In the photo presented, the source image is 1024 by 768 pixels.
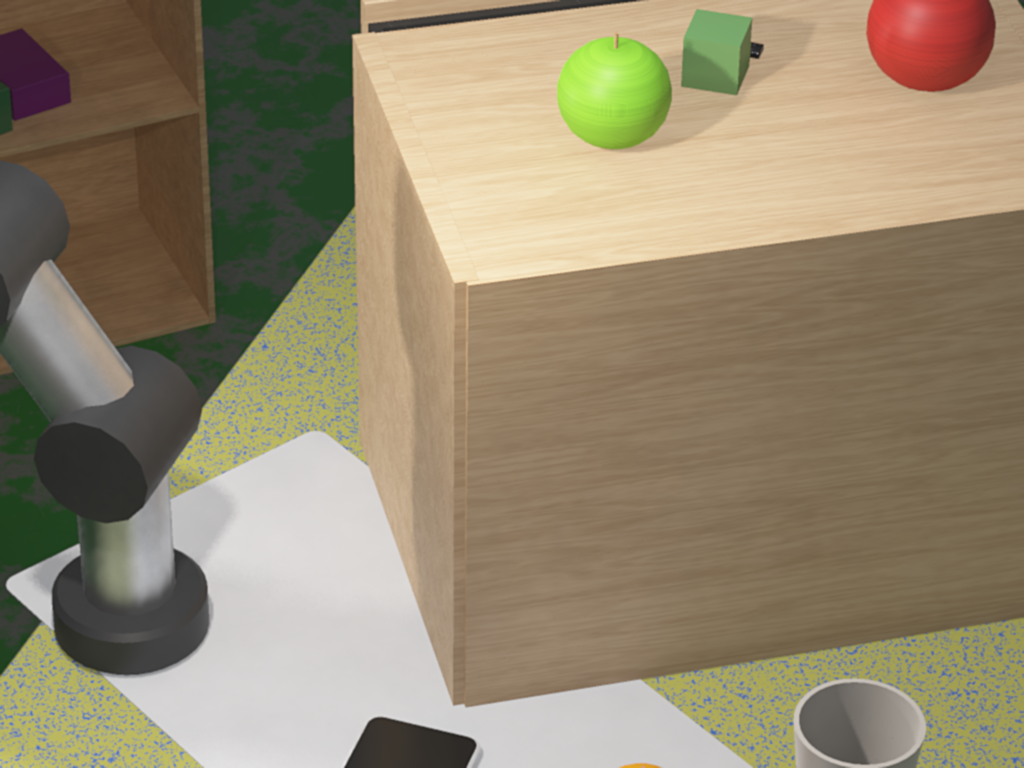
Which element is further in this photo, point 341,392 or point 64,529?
point 64,529

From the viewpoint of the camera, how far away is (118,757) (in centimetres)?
219.0

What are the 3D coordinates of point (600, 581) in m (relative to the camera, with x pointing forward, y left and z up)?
(2.193, -0.055, -0.122)

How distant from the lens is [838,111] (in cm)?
218.2

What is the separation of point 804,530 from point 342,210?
205.5 centimetres

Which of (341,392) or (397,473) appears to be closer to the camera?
(397,473)

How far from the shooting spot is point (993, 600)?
2288mm

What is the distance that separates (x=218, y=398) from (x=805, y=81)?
1.685 ft

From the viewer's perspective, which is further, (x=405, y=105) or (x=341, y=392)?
(x=341, y=392)

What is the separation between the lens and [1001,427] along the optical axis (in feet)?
7.217

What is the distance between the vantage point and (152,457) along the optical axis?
215.3 cm

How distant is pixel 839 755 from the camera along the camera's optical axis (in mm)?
2117

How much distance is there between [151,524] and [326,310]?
397mm

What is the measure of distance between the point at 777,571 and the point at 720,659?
0.075 metres

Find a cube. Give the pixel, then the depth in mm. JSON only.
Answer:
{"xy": [716, 52], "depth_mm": 2181}

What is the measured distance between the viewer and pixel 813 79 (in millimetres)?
2211

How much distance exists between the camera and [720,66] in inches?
86.06

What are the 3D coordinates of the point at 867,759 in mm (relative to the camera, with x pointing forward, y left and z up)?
(2117, -212, -224)
